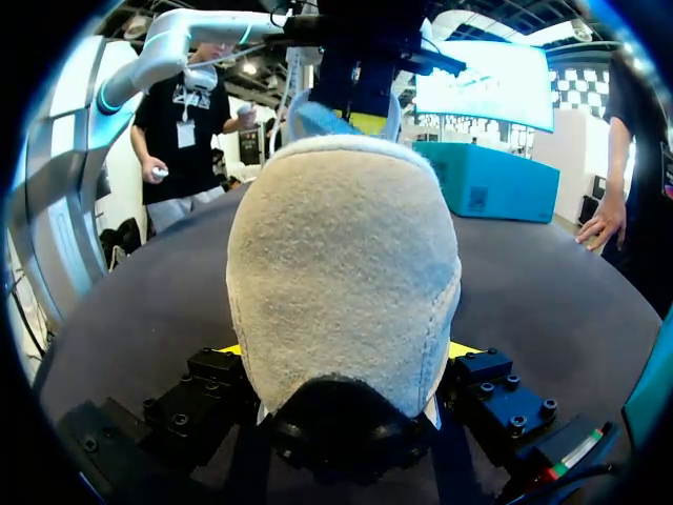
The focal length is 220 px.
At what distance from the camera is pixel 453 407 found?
65mm

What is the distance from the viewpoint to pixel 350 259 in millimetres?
52

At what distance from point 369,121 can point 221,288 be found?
199 millimetres

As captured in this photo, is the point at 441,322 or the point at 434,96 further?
the point at 434,96

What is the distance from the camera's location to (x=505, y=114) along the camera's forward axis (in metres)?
0.940

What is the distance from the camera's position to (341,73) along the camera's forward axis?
9.3 centimetres

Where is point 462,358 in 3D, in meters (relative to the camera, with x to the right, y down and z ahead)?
(0.043, 0.038, 0.072)

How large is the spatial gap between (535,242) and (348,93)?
0.382m

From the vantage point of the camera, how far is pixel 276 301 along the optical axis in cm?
5.4

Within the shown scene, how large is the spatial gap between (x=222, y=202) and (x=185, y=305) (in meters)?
0.468

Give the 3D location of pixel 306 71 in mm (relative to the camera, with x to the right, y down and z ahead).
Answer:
(-1037, -4349, 3687)

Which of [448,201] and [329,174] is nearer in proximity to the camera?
[329,174]

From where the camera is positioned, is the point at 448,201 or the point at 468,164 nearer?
the point at 468,164

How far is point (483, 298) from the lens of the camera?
178mm

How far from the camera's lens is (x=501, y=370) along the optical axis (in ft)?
0.199

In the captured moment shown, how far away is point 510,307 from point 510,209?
31.6cm

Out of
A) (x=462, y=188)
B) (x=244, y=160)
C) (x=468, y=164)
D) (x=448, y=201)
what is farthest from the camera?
(x=244, y=160)

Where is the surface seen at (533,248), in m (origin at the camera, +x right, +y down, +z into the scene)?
(0.291, -0.016, 0.265)

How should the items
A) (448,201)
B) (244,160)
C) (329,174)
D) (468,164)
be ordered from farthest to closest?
1. (244,160)
2. (448,201)
3. (468,164)
4. (329,174)

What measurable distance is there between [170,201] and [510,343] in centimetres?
102.0

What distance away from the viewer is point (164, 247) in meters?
0.289

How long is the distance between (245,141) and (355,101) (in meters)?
5.011

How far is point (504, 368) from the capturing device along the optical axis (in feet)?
0.199
